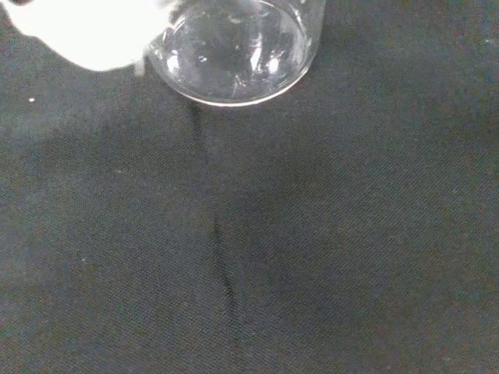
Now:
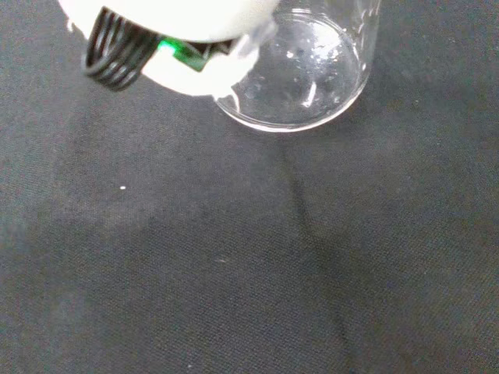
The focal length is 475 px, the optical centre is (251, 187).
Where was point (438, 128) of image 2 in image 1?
[332, 54]
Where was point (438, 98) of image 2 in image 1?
[337, 24]
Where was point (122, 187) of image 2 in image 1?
[31, 99]
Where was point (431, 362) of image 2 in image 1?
[287, 259]
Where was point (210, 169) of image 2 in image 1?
[115, 85]
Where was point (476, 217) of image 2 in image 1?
[349, 139]
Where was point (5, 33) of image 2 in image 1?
out of view
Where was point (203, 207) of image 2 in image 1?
[106, 121]
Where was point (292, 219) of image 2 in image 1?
[187, 135]
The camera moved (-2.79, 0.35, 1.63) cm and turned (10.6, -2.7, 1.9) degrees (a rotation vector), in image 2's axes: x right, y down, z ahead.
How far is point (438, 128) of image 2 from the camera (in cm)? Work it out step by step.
Same point in image 1: (332, 54)
Lens distortion: small
Corrected for the turn = (332, 54) rotated by (-10.6, 2.7, -1.9) degrees = (349, 141)
Disparity in x = 349 - 438 = -89 px
Pixels from centre = 349 - 251 = 98 px
Depth = (focal length * move right - pixels from centre * move ahead) / disparity = (475 * (-2.79) - 98 * 1.63) / (-89) = (-1325.25 - 159.74) / (-89) = -1484.99 / (-89) = 16.7 cm
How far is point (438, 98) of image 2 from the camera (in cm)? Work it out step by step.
Same point in image 1: (337, 24)
Lens distortion: small
Corrected for the turn = (337, 24) rotated by (-10.6, 2.7, -1.9) degrees = (352, 113)
Disparity in x = 352 - 438 = -86 px
Pixels from centre = 352 - 251 = 101 px
Depth = (focal length * move right - pixels from centre * move ahead) / disparity = (475 * (-2.79) - 101 * 1.63) / (-86) = (-1325.25 - 164.63) / (-86) = -1489.88 / (-86) = 17.3 cm
